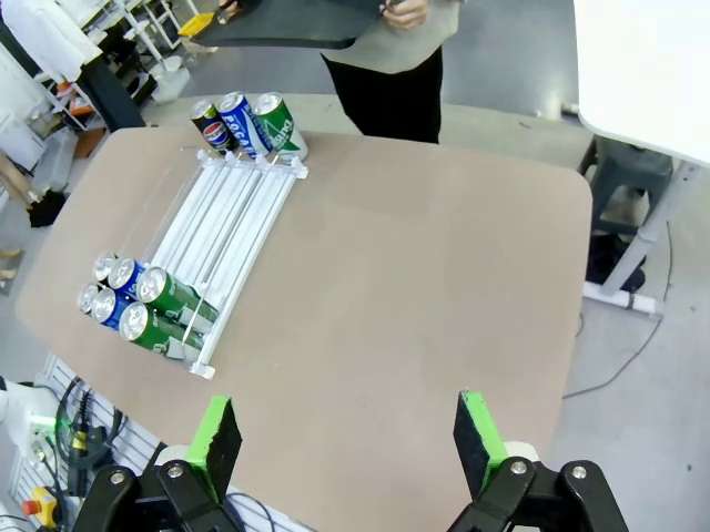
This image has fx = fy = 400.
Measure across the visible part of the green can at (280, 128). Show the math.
Real size ≈ 4.9 cm
Edges: (267, 135), (294, 121)
Size in pixels = √((294 − 267)² + (135 − 121)²) = 30 px
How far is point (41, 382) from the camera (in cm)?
82.5
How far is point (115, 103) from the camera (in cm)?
209.1
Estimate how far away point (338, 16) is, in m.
0.58
